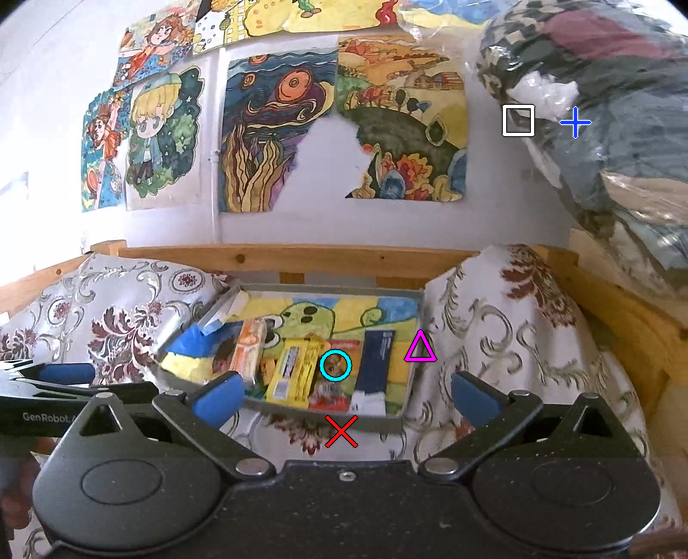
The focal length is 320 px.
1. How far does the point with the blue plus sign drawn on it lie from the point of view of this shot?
265 mm
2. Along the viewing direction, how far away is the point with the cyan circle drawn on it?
400 mm
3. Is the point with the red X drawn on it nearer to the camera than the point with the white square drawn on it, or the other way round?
the point with the red X drawn on it
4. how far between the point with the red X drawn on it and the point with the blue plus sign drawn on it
452 mm
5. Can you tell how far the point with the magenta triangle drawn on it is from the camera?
422 mm
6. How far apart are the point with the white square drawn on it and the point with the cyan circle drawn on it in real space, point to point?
449 mm
